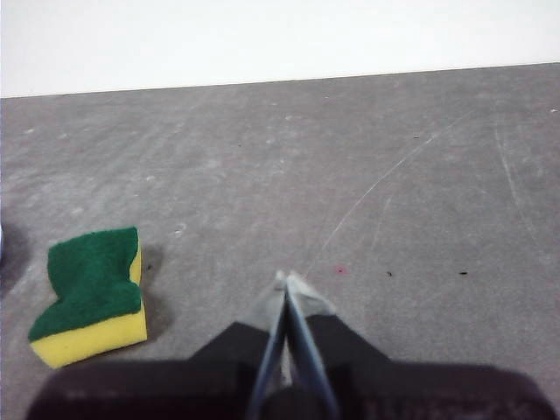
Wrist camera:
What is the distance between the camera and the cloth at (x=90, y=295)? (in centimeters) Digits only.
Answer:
26.2
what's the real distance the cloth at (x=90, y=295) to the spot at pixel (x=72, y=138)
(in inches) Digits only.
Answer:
16.7
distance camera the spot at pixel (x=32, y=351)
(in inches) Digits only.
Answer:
10.7
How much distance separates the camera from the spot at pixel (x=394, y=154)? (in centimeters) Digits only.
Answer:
46.4
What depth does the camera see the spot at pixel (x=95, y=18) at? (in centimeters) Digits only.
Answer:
73.6
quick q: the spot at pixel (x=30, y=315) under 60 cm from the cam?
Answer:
yep
